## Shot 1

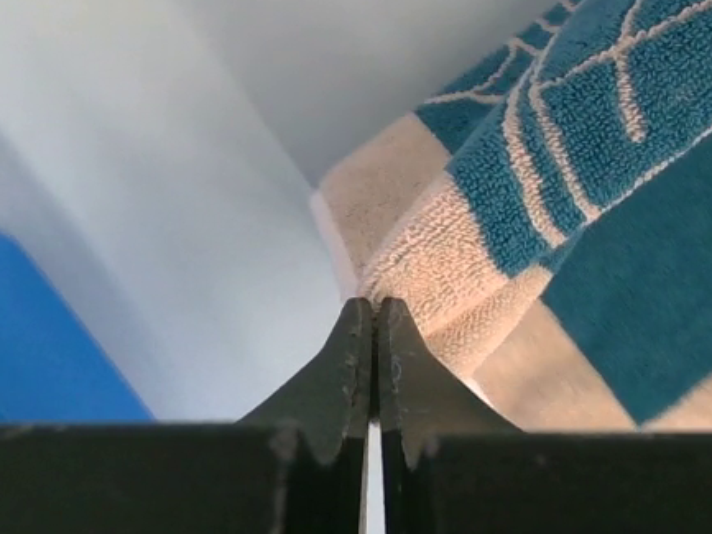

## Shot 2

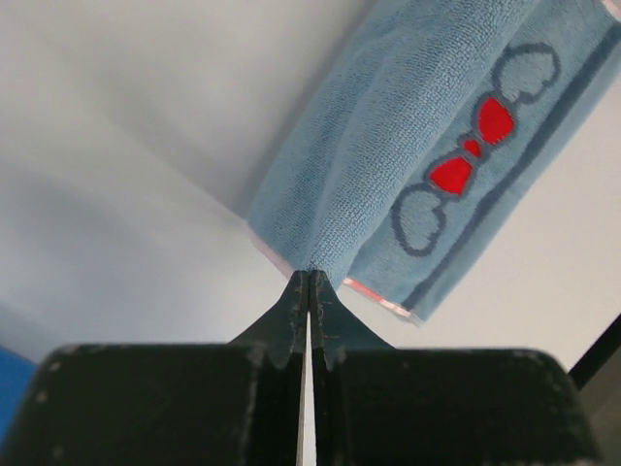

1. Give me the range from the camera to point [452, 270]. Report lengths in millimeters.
259 mm
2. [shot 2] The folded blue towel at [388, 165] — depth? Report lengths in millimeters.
158 mm
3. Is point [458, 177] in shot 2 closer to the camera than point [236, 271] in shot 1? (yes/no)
Yes
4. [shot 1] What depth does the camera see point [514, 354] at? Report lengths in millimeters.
280 mm
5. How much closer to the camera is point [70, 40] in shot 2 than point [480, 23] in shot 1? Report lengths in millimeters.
67 mm
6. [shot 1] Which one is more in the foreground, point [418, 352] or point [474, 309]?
Point [418, 352]
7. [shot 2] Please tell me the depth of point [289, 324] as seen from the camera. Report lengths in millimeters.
92 mm
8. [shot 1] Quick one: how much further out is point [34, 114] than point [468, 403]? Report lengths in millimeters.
189 mm
